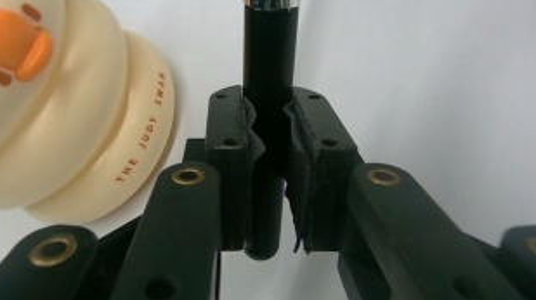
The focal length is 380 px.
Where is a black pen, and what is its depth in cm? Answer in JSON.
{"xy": [261, 92], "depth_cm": 10.0}
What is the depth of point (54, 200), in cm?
15.8
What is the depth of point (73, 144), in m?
0.14
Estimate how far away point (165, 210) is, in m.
0.07
